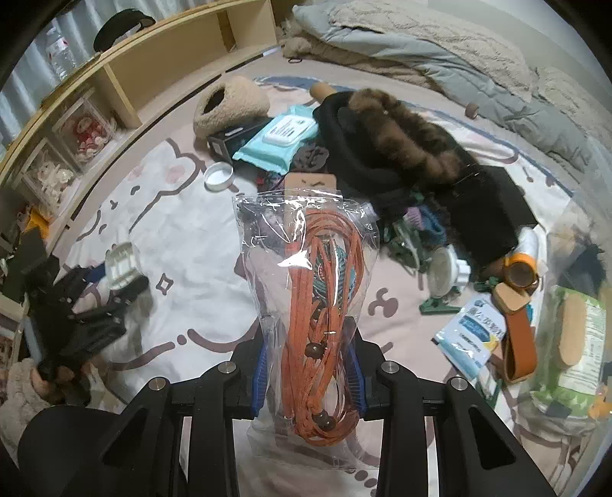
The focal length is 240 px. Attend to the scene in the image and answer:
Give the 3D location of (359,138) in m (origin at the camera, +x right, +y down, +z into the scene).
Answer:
(0.063, -0.153, 0.257)

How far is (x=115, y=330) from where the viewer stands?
6.20 inches

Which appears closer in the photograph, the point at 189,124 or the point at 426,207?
the point at 426,207

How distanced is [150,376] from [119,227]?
0.855ft

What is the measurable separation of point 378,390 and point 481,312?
221 millimetres

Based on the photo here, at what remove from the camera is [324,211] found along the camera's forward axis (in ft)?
0.39

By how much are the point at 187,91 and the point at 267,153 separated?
1.805ft

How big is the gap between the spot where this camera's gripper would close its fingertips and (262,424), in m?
0.14

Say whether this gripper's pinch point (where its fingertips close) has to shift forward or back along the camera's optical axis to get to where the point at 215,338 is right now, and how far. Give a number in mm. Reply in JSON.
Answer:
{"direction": "forward", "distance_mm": 103}

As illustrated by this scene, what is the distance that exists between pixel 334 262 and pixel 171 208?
0.33 m

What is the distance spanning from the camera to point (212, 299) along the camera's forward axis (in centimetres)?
25.5

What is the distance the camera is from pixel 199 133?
34.4 centimetres

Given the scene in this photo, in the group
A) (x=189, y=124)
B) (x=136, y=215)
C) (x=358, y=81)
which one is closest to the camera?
(x=136, y=215)

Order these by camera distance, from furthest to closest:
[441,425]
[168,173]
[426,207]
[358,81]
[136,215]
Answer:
[358,81]
[168,173]
[136,215]
[426,207]
[441,425]

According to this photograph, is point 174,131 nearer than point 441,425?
No

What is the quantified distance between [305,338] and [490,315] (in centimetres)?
23.3

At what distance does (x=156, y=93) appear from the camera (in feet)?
1.91

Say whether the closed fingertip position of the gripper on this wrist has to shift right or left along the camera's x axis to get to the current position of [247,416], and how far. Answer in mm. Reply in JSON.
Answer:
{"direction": "left", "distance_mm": 21}

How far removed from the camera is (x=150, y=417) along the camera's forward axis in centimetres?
4.6

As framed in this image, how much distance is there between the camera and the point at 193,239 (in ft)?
0.97

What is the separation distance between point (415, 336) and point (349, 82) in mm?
632

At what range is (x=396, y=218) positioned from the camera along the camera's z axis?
232 millimetres

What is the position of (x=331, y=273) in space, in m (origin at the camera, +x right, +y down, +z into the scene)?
(0.011, 0.005, 0.106)

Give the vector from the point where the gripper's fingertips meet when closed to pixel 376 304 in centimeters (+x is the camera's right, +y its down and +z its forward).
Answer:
(7.1, 0.7, 10.7)

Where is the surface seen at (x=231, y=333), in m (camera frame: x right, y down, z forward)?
(-0.082, 0.077, 0.235)

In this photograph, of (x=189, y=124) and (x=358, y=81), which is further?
(x=358, y=81)

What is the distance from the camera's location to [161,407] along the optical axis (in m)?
0.05
